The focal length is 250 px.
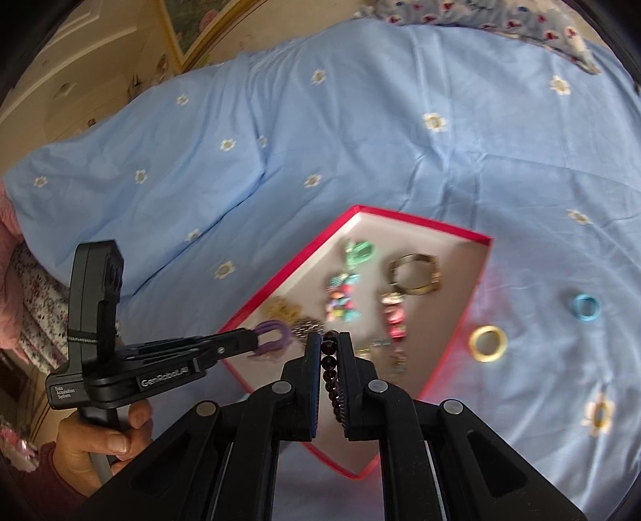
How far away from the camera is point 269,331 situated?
0.658 feet

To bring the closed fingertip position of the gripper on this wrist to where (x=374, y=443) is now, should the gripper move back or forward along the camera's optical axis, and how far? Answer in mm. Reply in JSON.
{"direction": "forward", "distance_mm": 28}

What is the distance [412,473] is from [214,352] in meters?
0.155

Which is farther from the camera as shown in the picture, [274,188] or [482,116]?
[274,188]

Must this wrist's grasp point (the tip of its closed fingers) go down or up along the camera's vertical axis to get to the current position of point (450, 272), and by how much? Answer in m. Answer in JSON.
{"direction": "up", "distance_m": 0.040}

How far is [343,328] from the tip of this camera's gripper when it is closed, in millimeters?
124

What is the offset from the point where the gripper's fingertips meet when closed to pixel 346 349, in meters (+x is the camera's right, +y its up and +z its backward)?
(0.008, 0.005, 0.028)

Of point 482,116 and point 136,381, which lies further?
point 482,116

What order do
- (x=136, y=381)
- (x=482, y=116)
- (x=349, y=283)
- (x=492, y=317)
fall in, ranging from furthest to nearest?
1. (x=482, y=116)
2. (x=349, y=283)
3. (x=492, y=317)
4. (x=136, y=381)

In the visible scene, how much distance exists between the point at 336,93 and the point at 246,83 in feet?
1.356

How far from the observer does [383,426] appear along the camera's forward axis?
61 mm

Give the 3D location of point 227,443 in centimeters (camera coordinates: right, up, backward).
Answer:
(-2.9, -5.0, -5.7)

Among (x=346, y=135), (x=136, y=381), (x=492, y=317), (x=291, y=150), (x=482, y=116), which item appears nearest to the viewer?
(x=136, y=381)

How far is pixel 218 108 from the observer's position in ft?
2.117

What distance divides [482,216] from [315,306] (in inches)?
10.83

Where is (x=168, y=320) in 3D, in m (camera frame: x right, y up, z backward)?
(-0.293, -0.083, -0.389)

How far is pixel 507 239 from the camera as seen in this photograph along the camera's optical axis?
0.860ft

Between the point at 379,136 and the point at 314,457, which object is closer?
the point at 314,457

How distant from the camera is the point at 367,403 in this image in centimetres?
7.1

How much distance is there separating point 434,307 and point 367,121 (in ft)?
1.458

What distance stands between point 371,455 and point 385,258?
0.742 feet

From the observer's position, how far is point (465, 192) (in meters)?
0.359

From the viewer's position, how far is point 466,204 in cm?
33.7

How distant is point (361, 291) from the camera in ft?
0.920

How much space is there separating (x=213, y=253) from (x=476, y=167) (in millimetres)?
570

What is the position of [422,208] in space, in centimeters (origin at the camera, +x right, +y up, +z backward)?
(17.0, 11.6, -39.4)

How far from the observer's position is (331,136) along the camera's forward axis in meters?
0.544
